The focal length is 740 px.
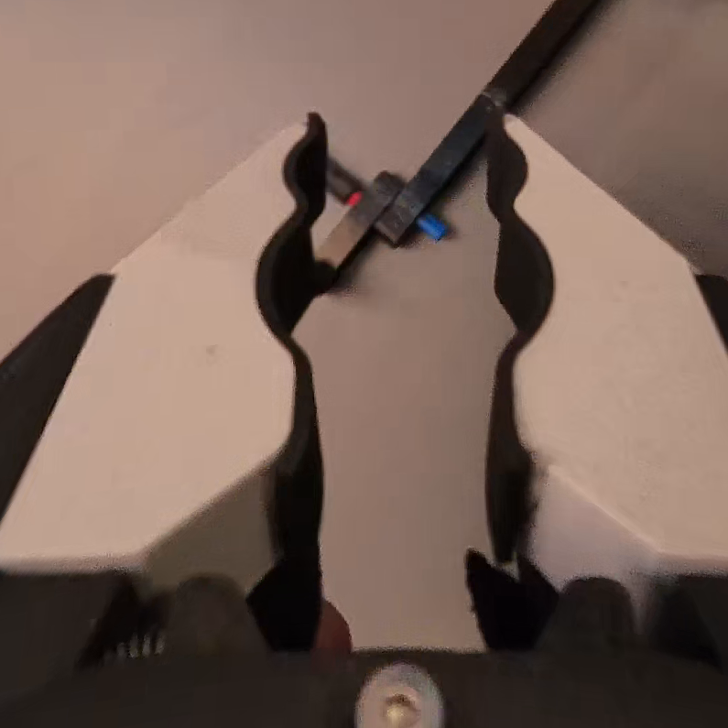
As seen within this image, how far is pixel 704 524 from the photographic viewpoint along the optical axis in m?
0.07

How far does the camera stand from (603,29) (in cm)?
17.5

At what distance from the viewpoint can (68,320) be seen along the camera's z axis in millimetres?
89

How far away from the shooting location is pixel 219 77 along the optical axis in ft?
0.69

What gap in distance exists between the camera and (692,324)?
0.09 metres

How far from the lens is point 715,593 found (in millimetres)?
64

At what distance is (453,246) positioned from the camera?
197mm

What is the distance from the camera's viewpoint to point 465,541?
8.28 inches
